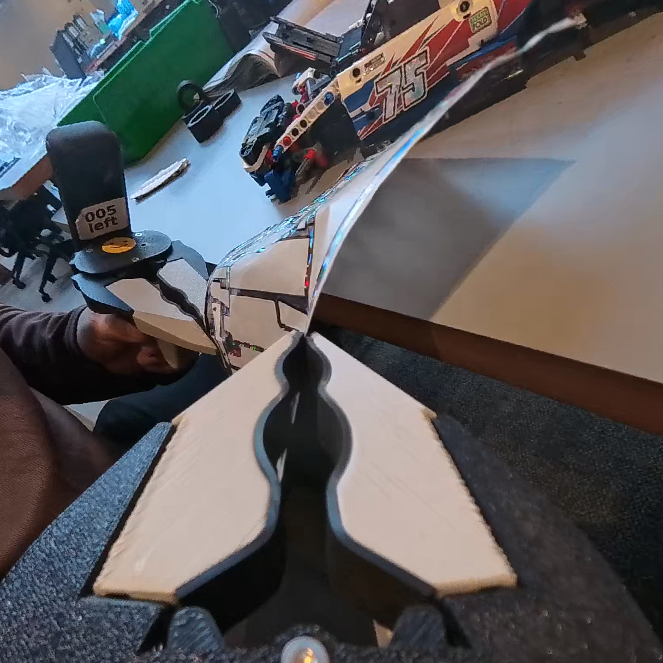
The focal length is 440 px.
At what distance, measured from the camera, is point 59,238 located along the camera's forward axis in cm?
355.8

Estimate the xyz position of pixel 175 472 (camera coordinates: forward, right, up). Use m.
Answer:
(0.079, -0.030, -0.027)

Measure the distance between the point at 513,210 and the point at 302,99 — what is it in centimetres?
24.0

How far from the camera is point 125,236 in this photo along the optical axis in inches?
14.24

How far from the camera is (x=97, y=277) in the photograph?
12.43 inches

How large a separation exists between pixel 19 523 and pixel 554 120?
373 mm

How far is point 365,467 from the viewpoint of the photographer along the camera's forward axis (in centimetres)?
8.2

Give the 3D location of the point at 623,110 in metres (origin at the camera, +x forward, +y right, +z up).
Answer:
(0.214, 0.127, 0.094)

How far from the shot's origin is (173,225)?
0.451 meters

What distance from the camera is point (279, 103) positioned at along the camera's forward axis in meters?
0.376

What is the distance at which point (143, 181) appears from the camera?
2.134 ft

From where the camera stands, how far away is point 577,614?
2.29 inches

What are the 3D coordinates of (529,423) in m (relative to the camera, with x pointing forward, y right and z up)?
(0.837, 0.370, -0.183)

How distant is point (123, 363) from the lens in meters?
0.362
